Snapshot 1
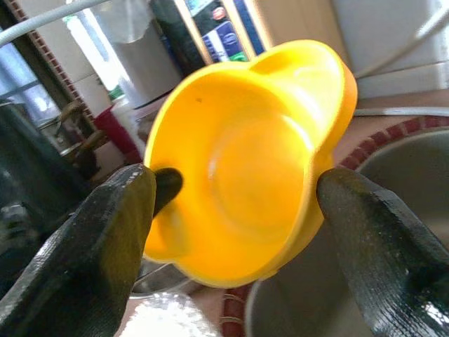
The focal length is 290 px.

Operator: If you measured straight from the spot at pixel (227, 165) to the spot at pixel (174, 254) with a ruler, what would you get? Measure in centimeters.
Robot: About 6.3 centimeters.
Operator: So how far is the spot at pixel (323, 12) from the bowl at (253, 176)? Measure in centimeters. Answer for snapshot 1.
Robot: About 31.1 centimeters.
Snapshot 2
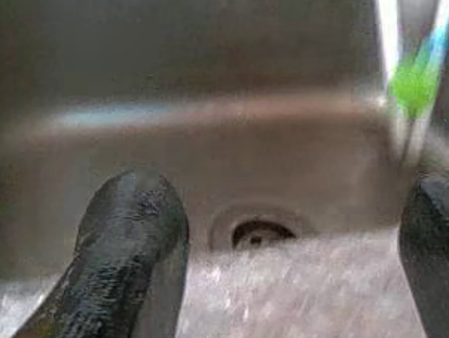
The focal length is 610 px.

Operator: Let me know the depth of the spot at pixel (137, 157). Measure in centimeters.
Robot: About 47.1 centimeters.
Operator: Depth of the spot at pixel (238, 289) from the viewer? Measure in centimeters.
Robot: About 15.2 centimeters.
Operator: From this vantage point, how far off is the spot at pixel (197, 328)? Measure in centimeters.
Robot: About 14.2 centimeters.
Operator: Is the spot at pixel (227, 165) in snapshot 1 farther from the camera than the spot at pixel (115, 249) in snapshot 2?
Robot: Yep.
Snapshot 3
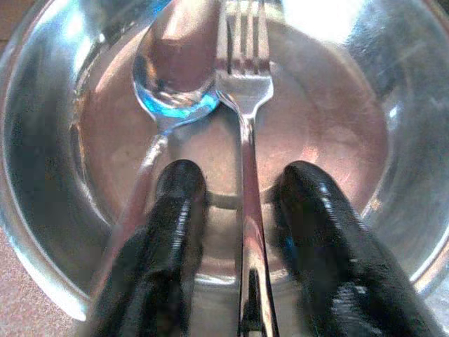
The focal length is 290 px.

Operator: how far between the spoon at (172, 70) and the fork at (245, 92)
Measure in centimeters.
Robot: About 3.3 centimeters.
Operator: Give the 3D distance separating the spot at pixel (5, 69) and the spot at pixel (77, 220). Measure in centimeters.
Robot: About 5.6 centimeters.
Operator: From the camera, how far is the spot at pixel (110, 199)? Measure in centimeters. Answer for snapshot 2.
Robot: About 9.7 centimeters.
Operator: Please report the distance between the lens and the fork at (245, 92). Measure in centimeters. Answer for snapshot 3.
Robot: About 11.3 centimeters.
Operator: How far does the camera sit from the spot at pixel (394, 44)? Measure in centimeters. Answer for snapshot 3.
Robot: About 12.1 centimeters.
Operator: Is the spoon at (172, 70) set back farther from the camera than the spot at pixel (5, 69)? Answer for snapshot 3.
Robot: Yep.
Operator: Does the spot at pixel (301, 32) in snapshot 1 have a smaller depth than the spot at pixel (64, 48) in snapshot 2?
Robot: Yep.
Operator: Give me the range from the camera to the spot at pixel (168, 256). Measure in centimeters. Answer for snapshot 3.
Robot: About 6.1 centimeters.
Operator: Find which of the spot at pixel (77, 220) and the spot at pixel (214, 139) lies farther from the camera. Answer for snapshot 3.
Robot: The spot at pixel (214, 139).
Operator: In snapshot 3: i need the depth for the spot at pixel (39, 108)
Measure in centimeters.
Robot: About 10.5 centimeters.
